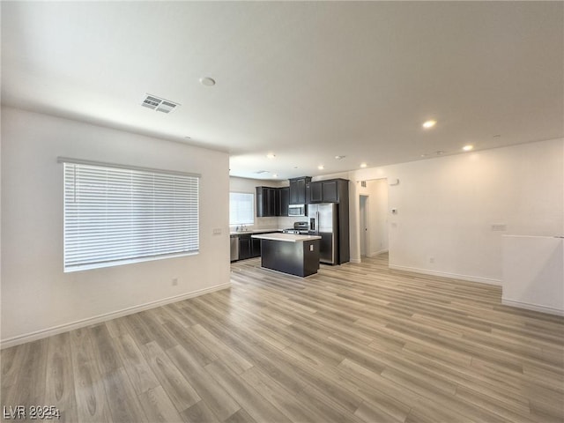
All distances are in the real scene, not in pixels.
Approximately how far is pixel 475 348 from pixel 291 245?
3.59 meters

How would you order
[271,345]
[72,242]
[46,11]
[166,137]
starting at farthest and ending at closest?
[166,137], [72,242], [271,345], [46,11]

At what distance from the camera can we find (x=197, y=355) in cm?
232

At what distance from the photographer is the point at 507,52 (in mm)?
1728

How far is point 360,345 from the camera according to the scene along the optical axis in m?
2.46

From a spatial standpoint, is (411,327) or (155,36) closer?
(155,36)

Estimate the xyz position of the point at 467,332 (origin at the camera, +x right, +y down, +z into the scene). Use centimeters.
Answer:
(225, 147, 270)

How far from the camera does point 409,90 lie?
7.36 feet

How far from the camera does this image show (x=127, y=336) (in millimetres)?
2699

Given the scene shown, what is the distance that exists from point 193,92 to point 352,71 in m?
1.54

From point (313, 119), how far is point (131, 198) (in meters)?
2.94

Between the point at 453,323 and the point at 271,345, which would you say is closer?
the point at 271,345

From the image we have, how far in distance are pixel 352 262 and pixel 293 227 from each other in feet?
8.20

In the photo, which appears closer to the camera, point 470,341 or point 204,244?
point 470,341

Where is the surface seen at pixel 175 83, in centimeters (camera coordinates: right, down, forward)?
(-100, -121, 210)

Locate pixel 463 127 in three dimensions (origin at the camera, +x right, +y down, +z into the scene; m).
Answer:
(2.66, -1.23, 3.26)

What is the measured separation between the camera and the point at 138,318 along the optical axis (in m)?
3.17

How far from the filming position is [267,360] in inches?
87.5

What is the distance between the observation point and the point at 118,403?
1.74m

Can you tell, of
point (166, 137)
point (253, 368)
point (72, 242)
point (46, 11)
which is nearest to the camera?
point (46, 11)

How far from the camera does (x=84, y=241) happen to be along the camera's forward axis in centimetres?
302

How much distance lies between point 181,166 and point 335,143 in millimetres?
2750

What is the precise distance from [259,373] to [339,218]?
5038 mm
